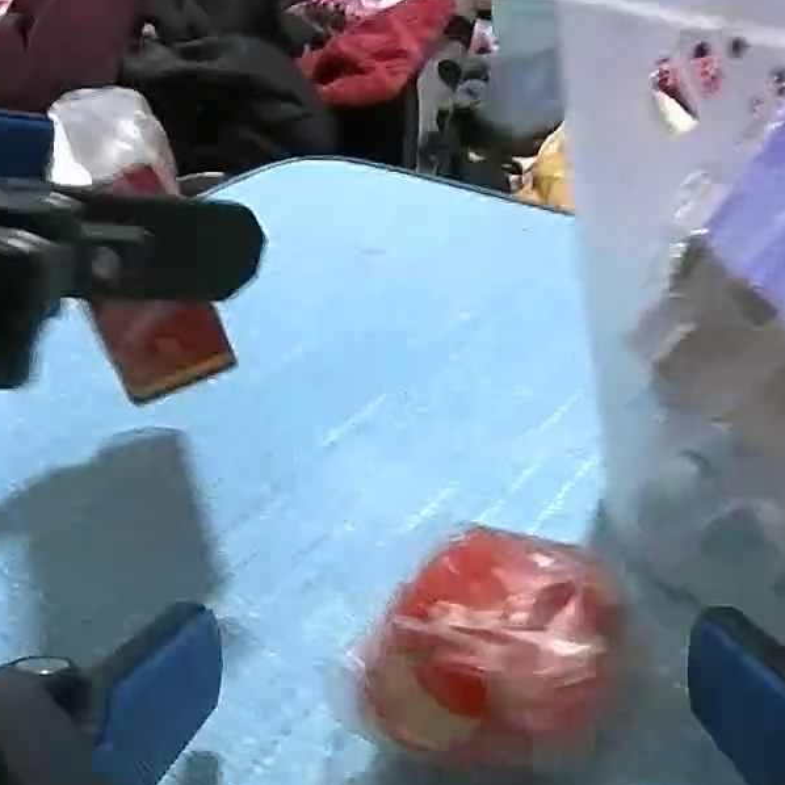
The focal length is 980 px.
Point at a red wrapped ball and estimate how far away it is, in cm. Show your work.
Position in the image: (491, 649)
Edges: (379, 627), (614, 676)
Size in the image = √((614 - 379)² + (676 - 627)²) = 240 px
True size ≈ 3.3 cm
Depth = focal length × true size / size in the image = 980 × 3.3 / 240 = 13.5 cm
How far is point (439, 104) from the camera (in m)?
1.039
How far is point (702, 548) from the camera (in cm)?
18.5
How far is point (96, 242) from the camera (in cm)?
13.1
